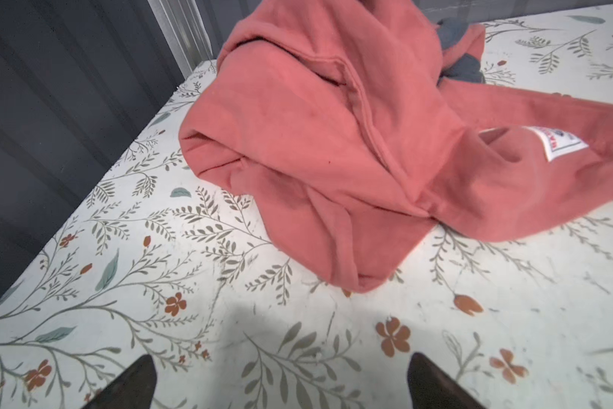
The separation between the fingertips and the small pale label located at (560, 143) measures 17.1 cm.
The salmon-pink cloth located at (326, 125) sits 11.9 cm from the gripper's fingertips.
